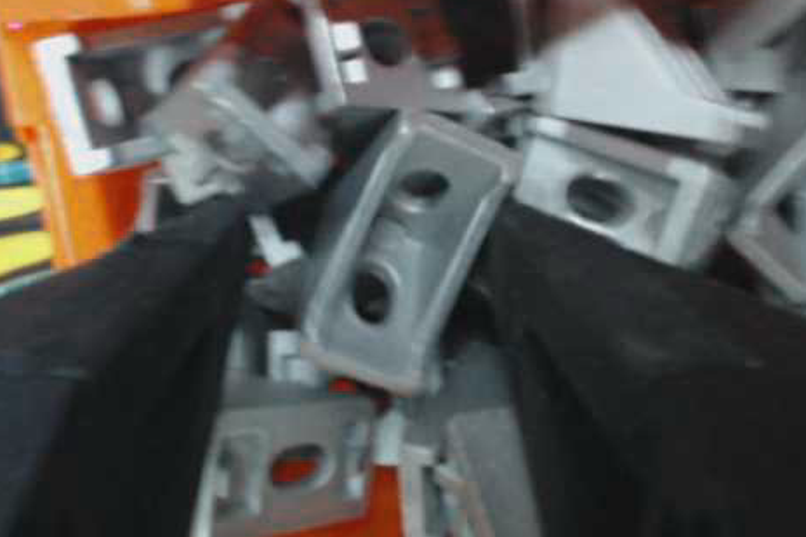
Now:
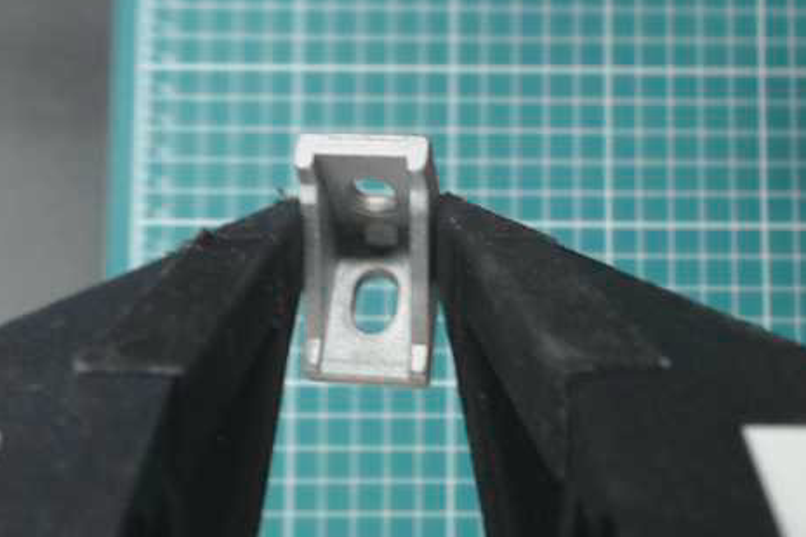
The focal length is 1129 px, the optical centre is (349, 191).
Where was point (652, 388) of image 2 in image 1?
on the gripper
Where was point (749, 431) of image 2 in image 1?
on the gripper
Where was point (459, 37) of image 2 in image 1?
out of view
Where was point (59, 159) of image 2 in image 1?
out of view
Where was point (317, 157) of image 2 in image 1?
moved
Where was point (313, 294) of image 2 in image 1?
moved
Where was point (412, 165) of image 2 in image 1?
moved
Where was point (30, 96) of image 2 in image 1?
out of view
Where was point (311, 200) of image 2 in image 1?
moved
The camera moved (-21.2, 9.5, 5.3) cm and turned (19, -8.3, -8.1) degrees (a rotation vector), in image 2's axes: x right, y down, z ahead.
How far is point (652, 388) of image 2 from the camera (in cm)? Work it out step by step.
In image 1: it moves with the camera, so can't triangulate
Estimated depth ≈ 8.3 cm
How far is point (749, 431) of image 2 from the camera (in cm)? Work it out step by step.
In image 1: it moves with the camera, so can't triangulate
Estimated depth ≈ 7.8 cm
